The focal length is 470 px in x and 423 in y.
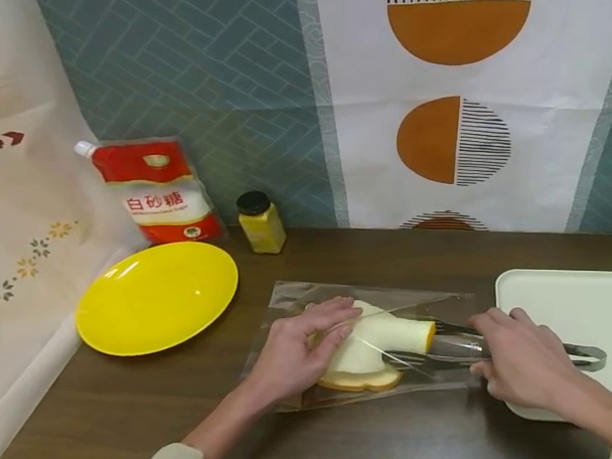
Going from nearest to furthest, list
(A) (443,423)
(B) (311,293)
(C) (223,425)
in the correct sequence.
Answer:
1. (C) (223,425)
2. (A) (443,423)
3. (B) (311,293)

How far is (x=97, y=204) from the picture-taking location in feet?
2.401

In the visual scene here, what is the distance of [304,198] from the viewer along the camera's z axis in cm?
73.0

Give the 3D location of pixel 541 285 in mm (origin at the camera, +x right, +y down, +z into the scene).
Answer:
(297, 81, 562)

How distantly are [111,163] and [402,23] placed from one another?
42.4 centimetres

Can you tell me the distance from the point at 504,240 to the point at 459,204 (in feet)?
0.319

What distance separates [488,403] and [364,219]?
35.0cm

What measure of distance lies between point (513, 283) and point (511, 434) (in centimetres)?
20.1

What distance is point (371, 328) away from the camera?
0.533m

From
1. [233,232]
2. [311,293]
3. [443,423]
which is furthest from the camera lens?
[233,232]

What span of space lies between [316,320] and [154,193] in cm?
33.5

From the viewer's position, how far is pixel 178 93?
0.589 meters

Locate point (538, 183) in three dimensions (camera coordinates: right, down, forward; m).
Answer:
(0.313, -0.069, 0.596)

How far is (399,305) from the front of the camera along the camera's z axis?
0.562 meters

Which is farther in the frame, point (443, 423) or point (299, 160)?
point (299, 160)

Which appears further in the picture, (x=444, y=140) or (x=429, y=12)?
(x=444, y=140)

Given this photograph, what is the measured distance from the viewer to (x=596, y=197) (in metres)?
0.594

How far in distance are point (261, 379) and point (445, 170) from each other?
37.5 cm

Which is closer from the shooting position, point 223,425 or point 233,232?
point 223,425

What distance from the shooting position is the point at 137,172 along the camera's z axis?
27.42 inches

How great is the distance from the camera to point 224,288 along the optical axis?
0.675m

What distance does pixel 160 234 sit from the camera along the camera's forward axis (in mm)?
776

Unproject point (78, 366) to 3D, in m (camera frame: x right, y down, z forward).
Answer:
(-0.265, 0.182, 0.657)
